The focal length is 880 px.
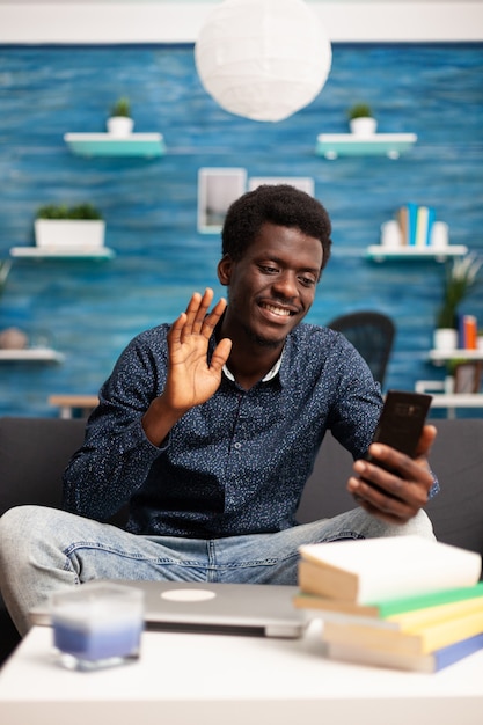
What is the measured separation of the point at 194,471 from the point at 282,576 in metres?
0.27

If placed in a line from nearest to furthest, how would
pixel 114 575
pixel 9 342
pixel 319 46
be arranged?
pixel 114 575 < pixel 319 46 < pixel 9 342

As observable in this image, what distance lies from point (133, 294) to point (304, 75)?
7.21ft

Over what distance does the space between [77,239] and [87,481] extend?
3.62 meters

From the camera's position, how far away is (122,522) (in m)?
1.96

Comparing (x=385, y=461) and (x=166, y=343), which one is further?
(x=166, y=343)

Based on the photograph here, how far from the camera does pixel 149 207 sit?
5199mm

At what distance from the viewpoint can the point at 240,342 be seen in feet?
5.95

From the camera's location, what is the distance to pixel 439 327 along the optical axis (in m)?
5.05

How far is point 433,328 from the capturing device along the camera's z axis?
5117 millimetres

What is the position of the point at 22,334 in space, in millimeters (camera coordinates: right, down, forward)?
(-1242, -161, 5004)

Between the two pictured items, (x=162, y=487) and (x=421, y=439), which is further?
(x=162, y=487)

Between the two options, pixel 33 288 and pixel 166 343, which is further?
pixel 33 288

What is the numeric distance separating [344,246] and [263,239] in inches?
135

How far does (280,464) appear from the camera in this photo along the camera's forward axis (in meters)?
1.75

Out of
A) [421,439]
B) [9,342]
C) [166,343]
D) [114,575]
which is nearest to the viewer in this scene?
[421,439]

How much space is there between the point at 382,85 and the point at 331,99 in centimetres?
31

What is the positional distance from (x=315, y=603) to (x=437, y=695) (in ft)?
0.52

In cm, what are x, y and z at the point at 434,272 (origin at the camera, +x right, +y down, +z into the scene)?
(112, -52, 512)

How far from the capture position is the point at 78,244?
4.98m

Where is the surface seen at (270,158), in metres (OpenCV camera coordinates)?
(0.17, -1.19, 5.16)

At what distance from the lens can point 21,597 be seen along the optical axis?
1.36 meters

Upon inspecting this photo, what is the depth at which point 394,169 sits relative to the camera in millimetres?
5141
